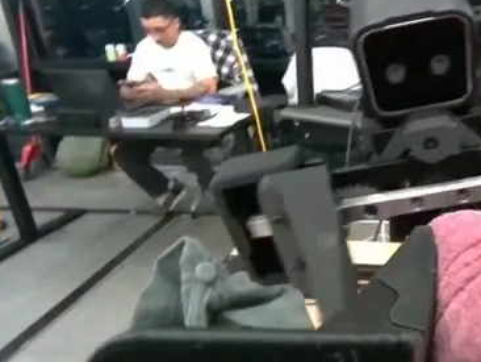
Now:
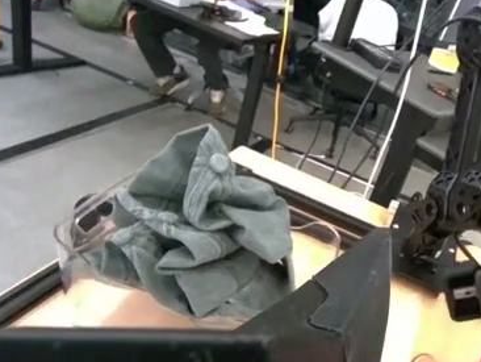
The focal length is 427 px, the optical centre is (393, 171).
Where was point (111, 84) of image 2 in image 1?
[116, 221]
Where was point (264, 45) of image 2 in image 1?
[242, 130]
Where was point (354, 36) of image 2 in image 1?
[316, 90]
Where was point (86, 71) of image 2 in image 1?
[89, 218]
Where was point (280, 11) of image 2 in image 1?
[246, 93]
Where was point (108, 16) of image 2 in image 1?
[93, 160]
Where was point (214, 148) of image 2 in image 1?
[196, 259]
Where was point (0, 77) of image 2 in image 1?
[12, 254]
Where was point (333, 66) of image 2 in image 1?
[308, 126]
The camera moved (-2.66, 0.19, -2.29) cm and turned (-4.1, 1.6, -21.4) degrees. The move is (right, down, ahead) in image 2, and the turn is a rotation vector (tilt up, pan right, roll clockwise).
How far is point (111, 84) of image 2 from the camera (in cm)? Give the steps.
Match in image 1: (116, 221)
Lens distortion: small
With the camera's turn undone = (116, 221) rotated by (4.1, -1.6, 21.4) degrees = (105, 83)
Disparity in x = 105 − 111 = -6 px, too small to triangulate
Estimated depth ≈ 286.0 cm
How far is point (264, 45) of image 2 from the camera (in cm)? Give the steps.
Match in image 1: (242, 130)
Lens distortion: small
With the camera's turn undone = (242, 130) rotated by (4.1, -1.6, 21.4) degrees = (258, 43)
Disparity in x = 258 − 264 = -6 px, too small to triangulate
Estimated depth ≈ 208.6 cm
